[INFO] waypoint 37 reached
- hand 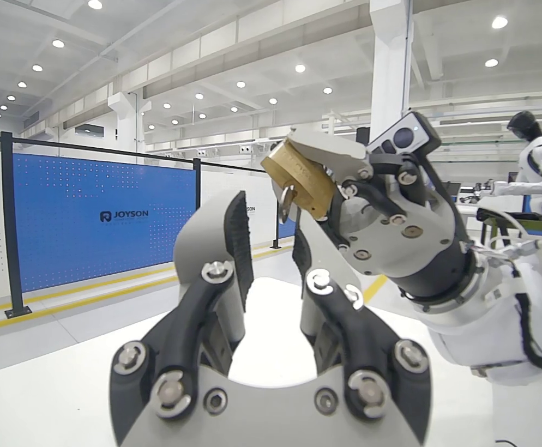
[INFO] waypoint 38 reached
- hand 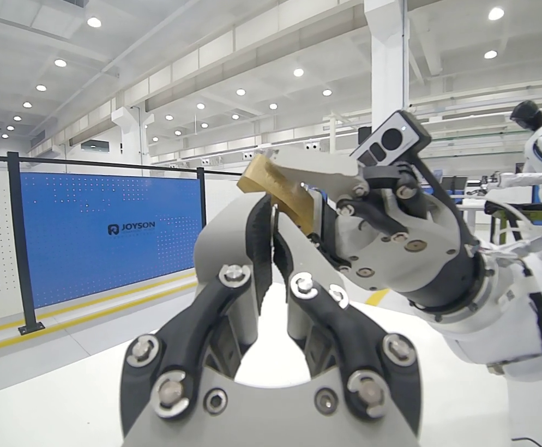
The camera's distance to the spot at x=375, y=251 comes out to 18 cm.
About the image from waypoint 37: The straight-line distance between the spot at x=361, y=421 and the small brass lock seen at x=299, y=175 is 13 cm.
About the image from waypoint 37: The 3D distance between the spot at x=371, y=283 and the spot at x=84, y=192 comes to 261 cm.
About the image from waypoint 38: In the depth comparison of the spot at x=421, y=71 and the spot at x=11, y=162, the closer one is the spot at x=11, y=162.
